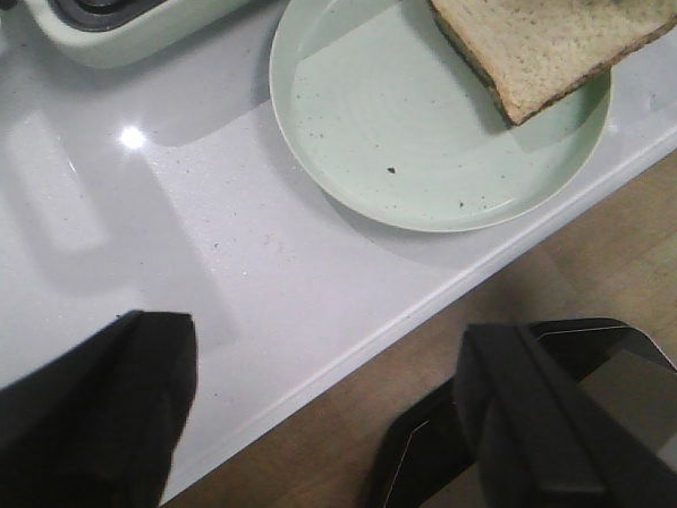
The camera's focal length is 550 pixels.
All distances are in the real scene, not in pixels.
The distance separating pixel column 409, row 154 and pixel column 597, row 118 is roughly 102 mm.
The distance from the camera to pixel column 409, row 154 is 312 mm.
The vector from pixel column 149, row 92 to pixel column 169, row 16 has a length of 61 mm.
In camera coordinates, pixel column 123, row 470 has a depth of 73 mm.
